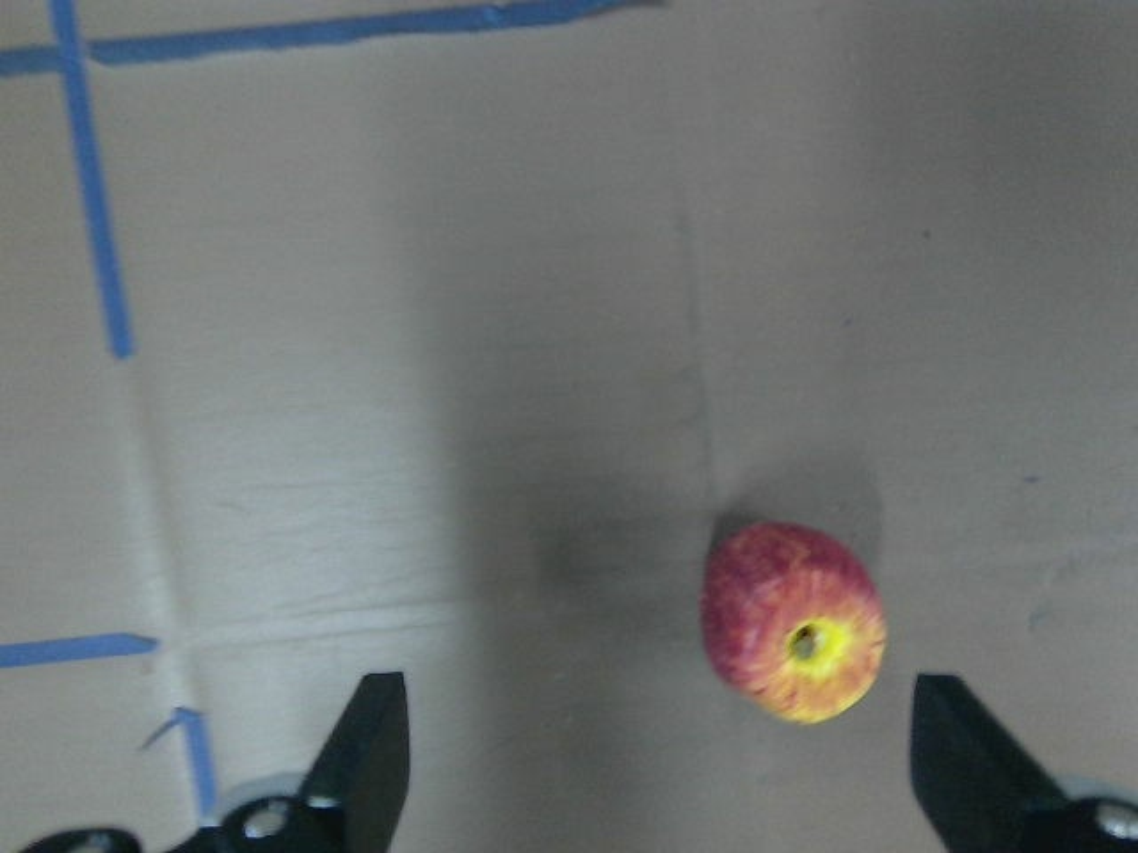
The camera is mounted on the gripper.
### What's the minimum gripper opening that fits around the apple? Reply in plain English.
Probably around 0.063 m.

